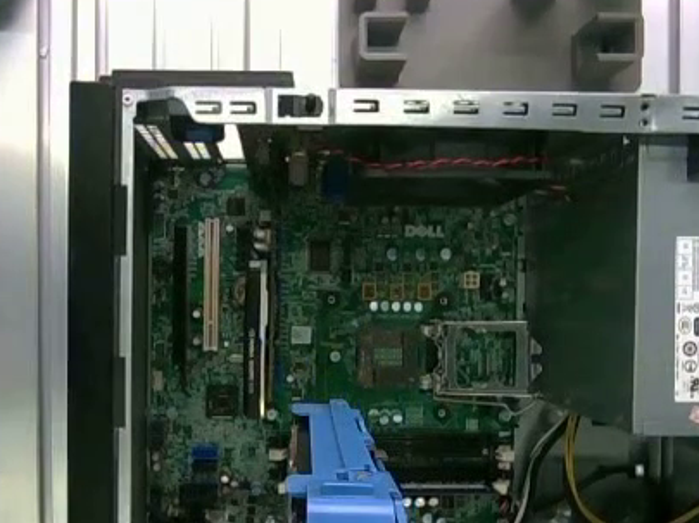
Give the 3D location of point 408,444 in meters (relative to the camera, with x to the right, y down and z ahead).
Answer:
(0.039, 0.121, 0.449)

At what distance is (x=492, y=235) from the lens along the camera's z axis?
0.47 meters

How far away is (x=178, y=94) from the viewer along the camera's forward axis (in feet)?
0.97

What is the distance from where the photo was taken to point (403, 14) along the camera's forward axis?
1.459ft

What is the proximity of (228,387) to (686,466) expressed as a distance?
0.30 metres

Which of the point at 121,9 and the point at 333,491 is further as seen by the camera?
the point at 121,9

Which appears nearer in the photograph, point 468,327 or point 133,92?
point 133,92

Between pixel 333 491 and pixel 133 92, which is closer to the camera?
pixel 333 491

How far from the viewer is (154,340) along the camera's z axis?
441 millimetres

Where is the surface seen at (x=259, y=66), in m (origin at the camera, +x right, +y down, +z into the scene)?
(-0.062, -0.134, 0.479)

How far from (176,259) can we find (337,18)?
0.20 metres

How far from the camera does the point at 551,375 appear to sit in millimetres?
419

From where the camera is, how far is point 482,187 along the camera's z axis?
361 millimetres

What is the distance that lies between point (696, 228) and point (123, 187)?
26.4cm

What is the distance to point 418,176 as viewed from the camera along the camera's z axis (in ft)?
1.08

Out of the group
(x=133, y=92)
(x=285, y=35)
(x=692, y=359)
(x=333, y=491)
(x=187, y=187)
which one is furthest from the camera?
(x=285, y=35)

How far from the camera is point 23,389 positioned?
451 millimetres

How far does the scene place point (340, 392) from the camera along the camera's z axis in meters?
0.45

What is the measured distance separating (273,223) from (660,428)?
255 mm

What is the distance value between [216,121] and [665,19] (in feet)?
1.20

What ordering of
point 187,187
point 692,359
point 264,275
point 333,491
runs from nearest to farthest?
point 333,491
point 692,359
point 264,275
point 187,187

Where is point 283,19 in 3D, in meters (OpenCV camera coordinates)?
(-0.046, -0.166, 0.483)

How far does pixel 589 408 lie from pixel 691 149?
0.456ft
